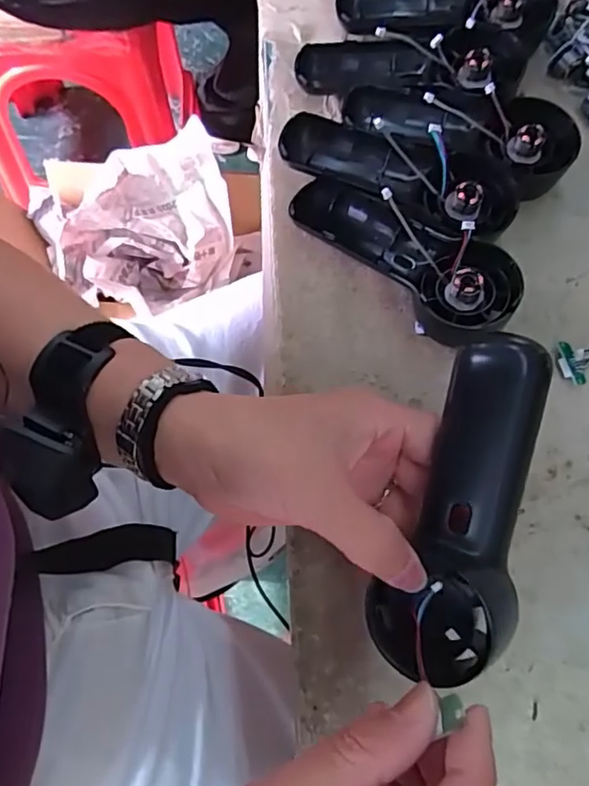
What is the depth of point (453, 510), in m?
0.25
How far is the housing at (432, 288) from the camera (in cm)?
37.0
